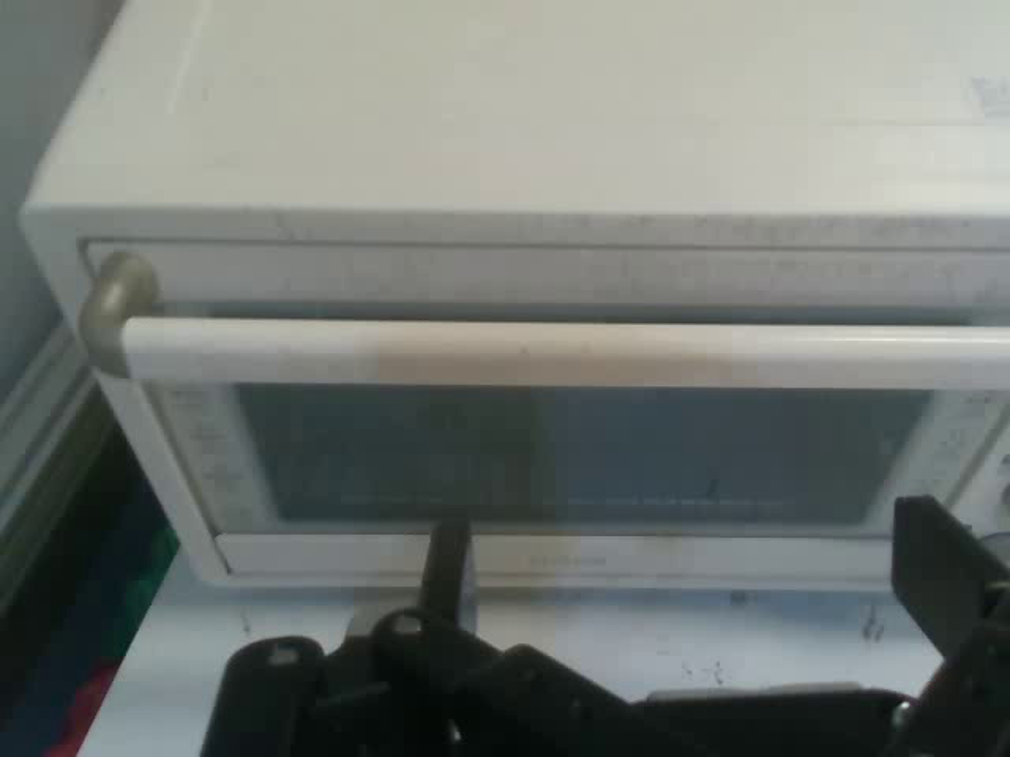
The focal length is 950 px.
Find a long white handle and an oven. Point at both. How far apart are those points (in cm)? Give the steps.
Long white handle: pixel (554, 355), depth ~ 33.7 cm
Oven: pixel (537, 126), depth ~ 38.7 cm
Difference across the image ~ 9.4 cm
Depth difference = 38.7 - 33.7 = 5.0 cm
Distance = sqrt(difference across the image**2 + depth difference**2) = sqrt(9.4**2 + 5.0**2) = 10.6 cm
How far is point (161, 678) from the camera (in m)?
0.560
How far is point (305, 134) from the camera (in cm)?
38.2
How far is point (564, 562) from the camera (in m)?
0.537
